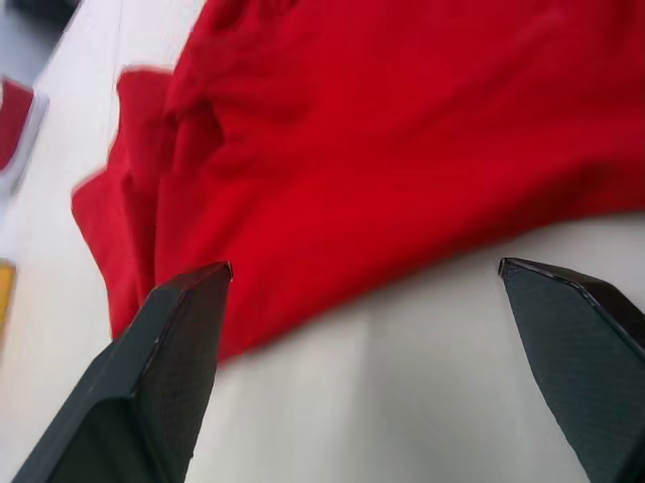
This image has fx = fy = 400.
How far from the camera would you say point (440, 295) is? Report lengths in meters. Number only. 0.111
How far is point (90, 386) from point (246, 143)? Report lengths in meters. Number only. 0.136
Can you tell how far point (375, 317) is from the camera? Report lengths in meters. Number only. 0.125
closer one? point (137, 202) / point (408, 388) point (408, 388)
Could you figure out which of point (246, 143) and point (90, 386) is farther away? point (246, 143)
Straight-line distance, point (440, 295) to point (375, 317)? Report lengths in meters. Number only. 0.023
